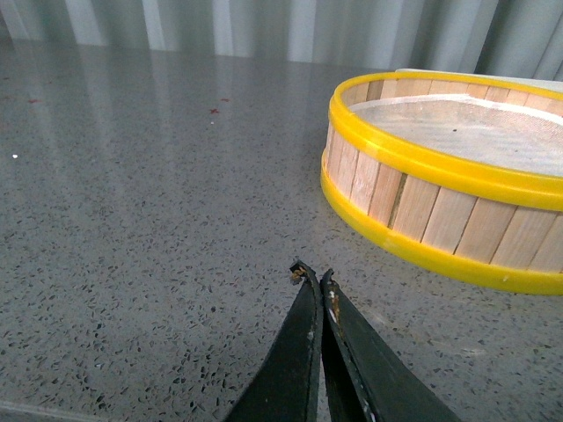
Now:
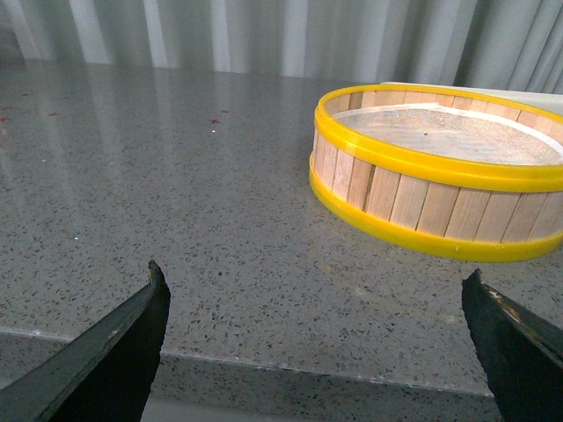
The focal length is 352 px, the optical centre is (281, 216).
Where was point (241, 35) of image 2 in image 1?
[244, 16]
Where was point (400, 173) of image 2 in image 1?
[439, 186]
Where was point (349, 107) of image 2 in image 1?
[367, 98]
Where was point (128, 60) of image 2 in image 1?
[124, 42]
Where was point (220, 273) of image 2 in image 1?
[213, 309]
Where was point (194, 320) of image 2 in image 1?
[178, 378]
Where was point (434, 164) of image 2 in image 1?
[485, 177]
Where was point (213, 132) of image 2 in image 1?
[211, 124]
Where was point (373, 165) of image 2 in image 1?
[404, 174]
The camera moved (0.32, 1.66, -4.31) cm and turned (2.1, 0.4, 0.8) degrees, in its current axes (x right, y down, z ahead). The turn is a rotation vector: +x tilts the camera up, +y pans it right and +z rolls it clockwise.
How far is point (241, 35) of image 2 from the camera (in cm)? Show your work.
Same point in image 1: (244, 16)
Lens distortion: small
Corrected for the turn = (244, 16) rotated by (-2.1, -0.4, -0.8) degrees = (240, 33)
Shift in y = 33 - 35 = -2 px, too small to triangulate
Depth by eye ≈ 72.3 cm
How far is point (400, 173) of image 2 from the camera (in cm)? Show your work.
Same point in image 1: (439, 186)
Lens distortion: small
Corrected for the turn = (439, 186) rotated by (-2.1, -0.4, -0.8) degrees = (435, 197)
Shift in x = 435 - 400 = 35 px
Pixels from centre = 435 - 281 = 154 px
Depth = (focal length × move right - pixels from centre × move ahead) / shift = (352 × 0.32 - 154 × (-4.31)) / 35 = (112.64 - (-663.74)) / 35 = 776.38 / 35 = 22.2 cm
